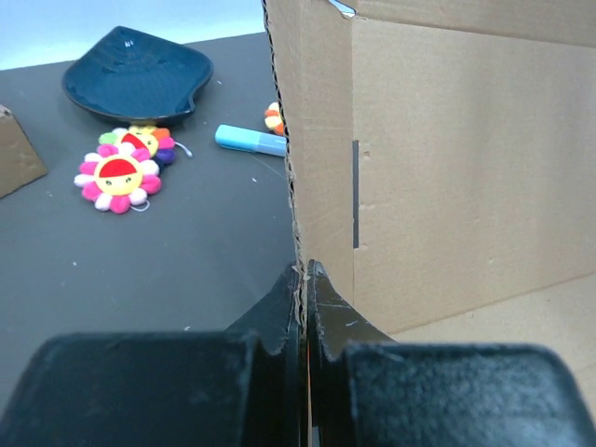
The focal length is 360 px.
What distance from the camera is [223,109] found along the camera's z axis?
0.430m

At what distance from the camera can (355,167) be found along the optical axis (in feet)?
0.635

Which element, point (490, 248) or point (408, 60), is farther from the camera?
point (490, 248)

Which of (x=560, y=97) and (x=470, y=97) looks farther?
(x=560, y=97)

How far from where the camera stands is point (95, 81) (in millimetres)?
403

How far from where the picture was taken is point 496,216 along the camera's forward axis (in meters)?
0.243

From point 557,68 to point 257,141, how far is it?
25.5 cm

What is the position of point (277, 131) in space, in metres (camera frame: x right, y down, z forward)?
(-0.028, -0.101, 0.397)

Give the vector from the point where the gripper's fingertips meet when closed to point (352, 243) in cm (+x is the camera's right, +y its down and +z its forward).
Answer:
(2.7, -0.8, 5.2)

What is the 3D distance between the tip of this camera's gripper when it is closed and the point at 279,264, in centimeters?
15.1

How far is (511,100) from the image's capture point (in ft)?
0.743

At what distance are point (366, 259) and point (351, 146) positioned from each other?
6.4 centimetres

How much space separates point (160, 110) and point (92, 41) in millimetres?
208

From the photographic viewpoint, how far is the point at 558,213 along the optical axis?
0.870 feet

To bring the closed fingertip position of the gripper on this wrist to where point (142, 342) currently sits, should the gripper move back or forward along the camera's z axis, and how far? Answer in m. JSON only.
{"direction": "back", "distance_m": 0.115}

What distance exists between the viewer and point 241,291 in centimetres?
27.8

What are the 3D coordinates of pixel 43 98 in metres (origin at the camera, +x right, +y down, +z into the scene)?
(-0.294, -0.143, 0.408)

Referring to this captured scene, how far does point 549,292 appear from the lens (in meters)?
0.281

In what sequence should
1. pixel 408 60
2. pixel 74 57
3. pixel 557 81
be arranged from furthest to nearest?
pixel 74 57, pixel 557 81, pixel 408 60

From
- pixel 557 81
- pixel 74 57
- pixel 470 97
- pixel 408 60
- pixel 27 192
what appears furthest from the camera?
pixel 74 57

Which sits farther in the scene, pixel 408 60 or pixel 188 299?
pixel 188 299

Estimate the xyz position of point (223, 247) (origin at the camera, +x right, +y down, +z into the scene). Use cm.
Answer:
(-6.6, 1.9, 30.3)

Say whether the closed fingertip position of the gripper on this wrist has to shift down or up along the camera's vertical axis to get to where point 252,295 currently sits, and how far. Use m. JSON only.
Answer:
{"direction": "down", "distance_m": 0.035}

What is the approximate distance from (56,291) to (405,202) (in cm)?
25.2

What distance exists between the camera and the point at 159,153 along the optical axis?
349 mm

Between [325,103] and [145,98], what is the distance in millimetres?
314

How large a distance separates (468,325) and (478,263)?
46mm
